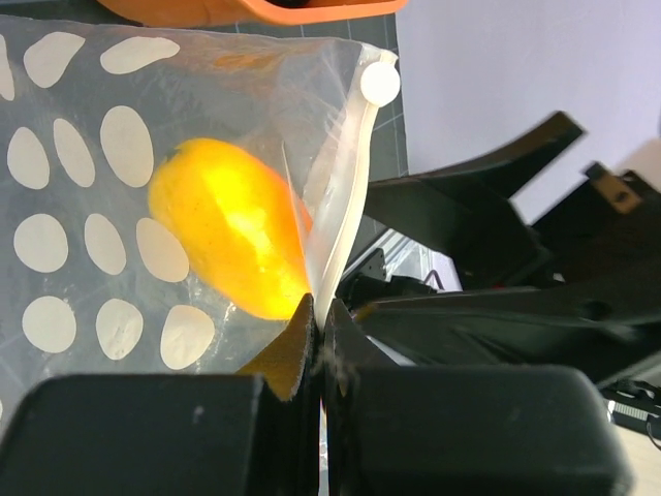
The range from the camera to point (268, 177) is 15 cm.
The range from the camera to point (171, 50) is 20 cm.
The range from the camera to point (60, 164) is 20 cm.
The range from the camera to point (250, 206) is 15 cm.
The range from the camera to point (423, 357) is 16 cm.
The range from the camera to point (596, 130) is 64 cm.
